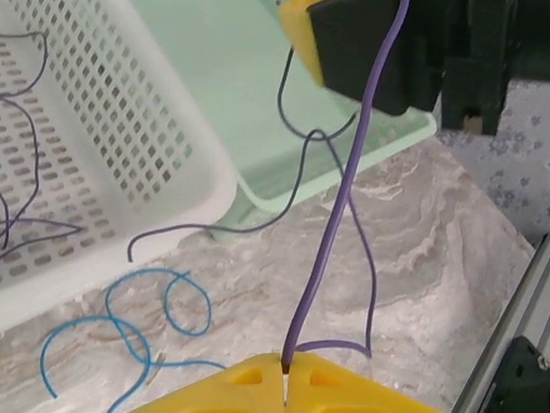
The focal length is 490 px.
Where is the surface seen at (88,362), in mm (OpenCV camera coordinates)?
(-119, 99, 312)

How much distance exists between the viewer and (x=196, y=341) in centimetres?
35.3

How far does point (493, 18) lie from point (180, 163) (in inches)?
8.84

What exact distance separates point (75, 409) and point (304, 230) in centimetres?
23.6

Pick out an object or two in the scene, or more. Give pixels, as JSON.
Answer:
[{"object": "thin purple cable", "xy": [341, 198]}]

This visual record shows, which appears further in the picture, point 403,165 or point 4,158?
point 403,165

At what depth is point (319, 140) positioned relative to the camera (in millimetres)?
516

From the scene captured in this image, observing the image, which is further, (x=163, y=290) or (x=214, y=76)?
(x=214, y=76)

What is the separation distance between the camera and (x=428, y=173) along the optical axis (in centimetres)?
58.6

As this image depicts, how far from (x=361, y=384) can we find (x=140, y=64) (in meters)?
0.29

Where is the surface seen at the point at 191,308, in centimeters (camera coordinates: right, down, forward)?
(-6.1, 7.5, 36.3)

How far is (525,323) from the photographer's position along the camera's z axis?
1.764 feet

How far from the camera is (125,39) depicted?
1.069 ft

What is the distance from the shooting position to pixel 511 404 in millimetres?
425

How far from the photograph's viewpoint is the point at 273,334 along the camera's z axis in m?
0.39

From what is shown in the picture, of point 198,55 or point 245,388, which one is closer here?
point 245,388

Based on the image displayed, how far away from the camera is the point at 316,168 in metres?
0.49

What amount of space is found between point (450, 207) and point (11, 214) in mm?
456
